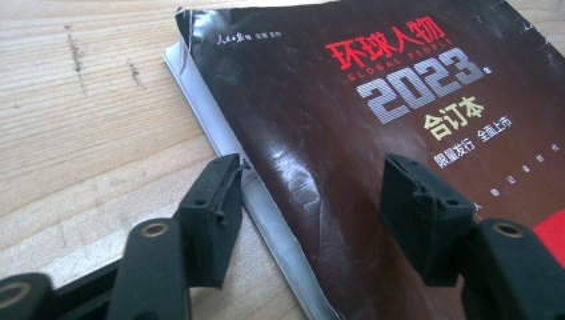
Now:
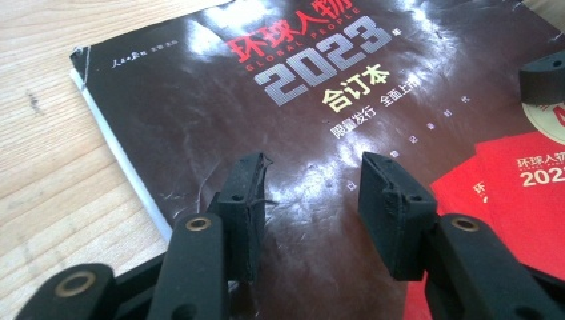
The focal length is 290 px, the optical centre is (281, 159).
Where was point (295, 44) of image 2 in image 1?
[393, 61]
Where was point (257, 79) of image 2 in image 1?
[360, 91]
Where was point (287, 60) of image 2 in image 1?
[387, 76]
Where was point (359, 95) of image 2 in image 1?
[457, 125]
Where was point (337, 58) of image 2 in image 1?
[434, 83]
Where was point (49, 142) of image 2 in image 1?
[151, 119]
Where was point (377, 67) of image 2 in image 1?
[472, 100]
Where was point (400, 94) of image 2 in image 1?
[495, 131]
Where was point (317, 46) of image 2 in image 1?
[415, 67]
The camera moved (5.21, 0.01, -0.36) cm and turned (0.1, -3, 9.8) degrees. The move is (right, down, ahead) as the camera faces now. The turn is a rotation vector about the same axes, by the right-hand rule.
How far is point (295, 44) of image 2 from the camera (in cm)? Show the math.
Match in image 1: (393, 61)
Lens distortion: small
Without the rotation = (393, 61) rotated by (-0.1, 3, -9.8) degrees = (392, 40)
Parallax in x = 392 − 295 = 97 px
Pixels from centre = 392 − 281 = 111 px
Depth = (focal length × move right − pixels from centre × move ahead) / parallax = (290 × 5.21 − 111 × (-0.36)) / 97 = (1510.9 − (-39.96)) / 97 = 1550.86 / 97 = 16.0 cm
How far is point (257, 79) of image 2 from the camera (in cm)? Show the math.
Match in image 1: (360, 91)
Lens distortion: small
Without the rotation = (360, 91) rotated by (-0.1, 3, -9.8) degrees = (363, 77)
Parallax in x = 363 − 257 = 106 px
Pixels from centre = 363 − 281 = 82 px
Depth = (focal length × move right − pixels from centre × move ahead) / parallax = (290 × 5.21 − 82 × (-0.36)) / 106 = (1510.9 − (-29.52)) / 106 = 1540.42 / 106 = 14.5 cm
